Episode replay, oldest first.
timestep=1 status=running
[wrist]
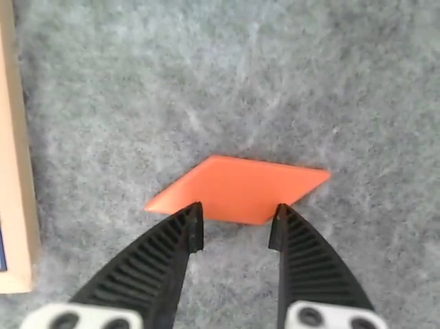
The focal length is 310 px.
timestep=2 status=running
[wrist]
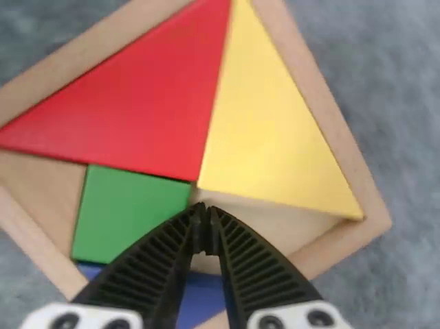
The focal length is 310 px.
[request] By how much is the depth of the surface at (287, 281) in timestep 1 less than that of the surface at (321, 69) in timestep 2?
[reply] 3.6 centimeters.
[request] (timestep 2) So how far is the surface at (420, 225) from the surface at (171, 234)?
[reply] Roughly 11.5 centimeters.
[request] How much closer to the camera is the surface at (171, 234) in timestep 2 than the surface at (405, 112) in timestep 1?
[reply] 2.0 centimeters.
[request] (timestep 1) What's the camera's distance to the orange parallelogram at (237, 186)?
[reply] Roughly 12.5 centimeters.
